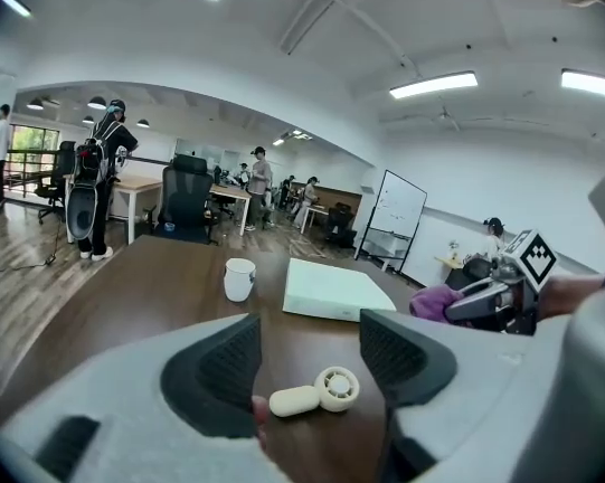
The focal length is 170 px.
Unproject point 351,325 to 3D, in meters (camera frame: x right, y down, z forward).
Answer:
(0.136, 0.239, 0.439)

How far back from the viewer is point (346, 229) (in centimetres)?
353.6

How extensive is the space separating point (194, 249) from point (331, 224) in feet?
10.130

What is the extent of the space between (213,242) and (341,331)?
237.0 cm

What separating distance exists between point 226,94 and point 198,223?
2.160 meters

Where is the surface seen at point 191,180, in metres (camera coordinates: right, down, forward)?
(-1.164, -0.623, 1.527)

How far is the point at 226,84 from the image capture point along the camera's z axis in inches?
75.92

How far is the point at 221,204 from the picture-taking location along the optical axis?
156.23 inches

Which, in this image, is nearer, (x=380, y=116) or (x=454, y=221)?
(x=454, y=221)

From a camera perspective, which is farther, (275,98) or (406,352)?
(275,98)

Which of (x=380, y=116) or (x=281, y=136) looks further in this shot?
(x=281, y=136)

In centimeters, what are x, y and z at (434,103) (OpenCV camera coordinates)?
(223.9, -232.4, 186.0)

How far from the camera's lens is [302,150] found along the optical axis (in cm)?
500.7

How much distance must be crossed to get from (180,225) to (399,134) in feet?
14.922

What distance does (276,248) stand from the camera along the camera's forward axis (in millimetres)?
2954

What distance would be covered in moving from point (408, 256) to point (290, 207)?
3.685 metres

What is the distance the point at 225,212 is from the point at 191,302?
439.7 centimetres

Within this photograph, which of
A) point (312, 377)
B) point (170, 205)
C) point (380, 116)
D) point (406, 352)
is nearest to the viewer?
point (406, 352)

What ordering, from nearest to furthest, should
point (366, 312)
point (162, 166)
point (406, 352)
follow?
point (406, 352) < point (366, 312) < point (162, 166)

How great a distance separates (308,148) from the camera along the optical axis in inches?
195.37

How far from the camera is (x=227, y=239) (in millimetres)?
2704

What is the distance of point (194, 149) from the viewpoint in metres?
3.889

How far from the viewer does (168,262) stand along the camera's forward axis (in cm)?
47.4
